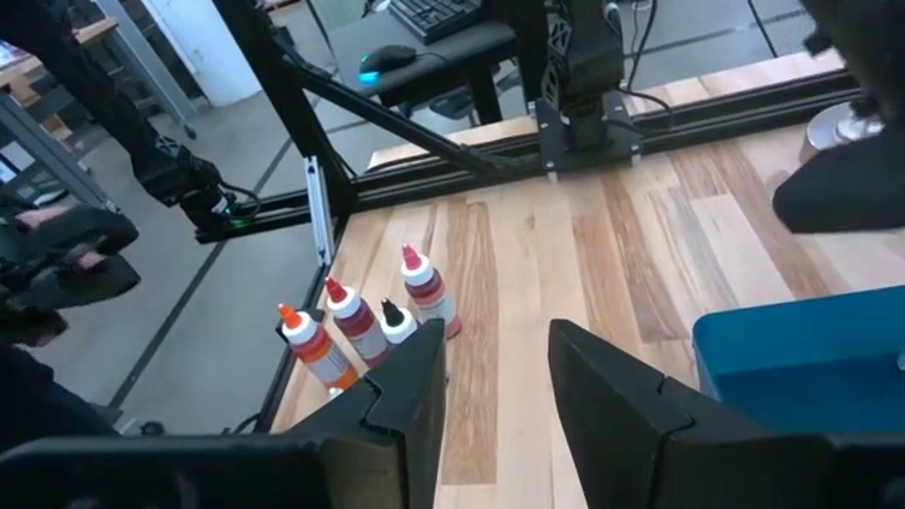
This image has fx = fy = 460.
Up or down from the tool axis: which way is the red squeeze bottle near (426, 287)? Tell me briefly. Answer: Move down.
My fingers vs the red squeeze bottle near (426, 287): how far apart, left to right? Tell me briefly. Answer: 36 mm left or so.
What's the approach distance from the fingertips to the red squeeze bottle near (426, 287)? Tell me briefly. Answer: Around 293 mm forward.
